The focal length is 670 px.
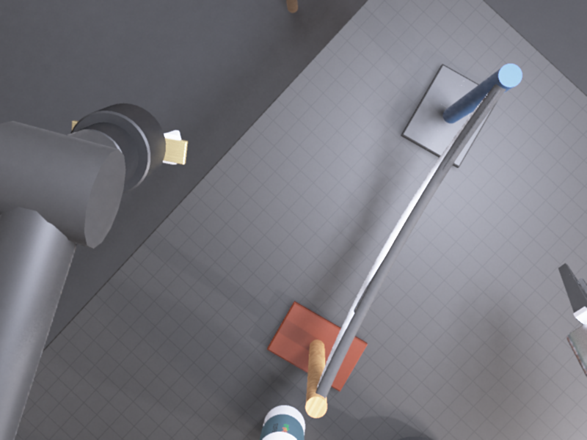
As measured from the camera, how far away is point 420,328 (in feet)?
3.19

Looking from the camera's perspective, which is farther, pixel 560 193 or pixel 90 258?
pixel 90 258

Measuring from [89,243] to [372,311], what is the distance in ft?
1.85

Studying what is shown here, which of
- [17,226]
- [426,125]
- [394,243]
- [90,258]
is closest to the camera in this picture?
[17,226]

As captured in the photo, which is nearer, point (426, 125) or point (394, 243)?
point (394, 243)

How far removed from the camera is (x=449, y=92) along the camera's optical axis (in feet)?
3.11

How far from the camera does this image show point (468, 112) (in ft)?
2.74

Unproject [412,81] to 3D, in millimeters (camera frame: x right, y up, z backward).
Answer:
(171, 199, -965)

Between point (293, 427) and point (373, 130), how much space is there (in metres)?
0.43

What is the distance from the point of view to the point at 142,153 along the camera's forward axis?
0.61m

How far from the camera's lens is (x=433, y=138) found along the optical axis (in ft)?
3.12

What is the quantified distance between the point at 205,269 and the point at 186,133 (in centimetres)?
90.1

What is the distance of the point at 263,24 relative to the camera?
1.80 metres

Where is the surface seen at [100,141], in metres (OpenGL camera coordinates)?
(-0.157, 0.064, -0.546)

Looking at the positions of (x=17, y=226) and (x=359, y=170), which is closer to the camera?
(x=17, y=226)

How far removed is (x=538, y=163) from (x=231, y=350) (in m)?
0.52

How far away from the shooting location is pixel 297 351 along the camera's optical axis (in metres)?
0.96

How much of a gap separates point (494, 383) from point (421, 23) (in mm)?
528

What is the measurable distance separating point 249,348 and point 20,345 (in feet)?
1.77

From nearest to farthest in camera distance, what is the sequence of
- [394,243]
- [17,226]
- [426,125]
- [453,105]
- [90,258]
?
1. [17,226]
2. [394,243]
3. [453,105]
4. [426,125]
5. [90,258]

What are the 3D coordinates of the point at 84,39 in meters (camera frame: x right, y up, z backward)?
(-0.564, 0.489, -1.820)

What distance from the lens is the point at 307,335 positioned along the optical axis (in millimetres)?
964

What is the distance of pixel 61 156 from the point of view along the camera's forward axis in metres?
0.47
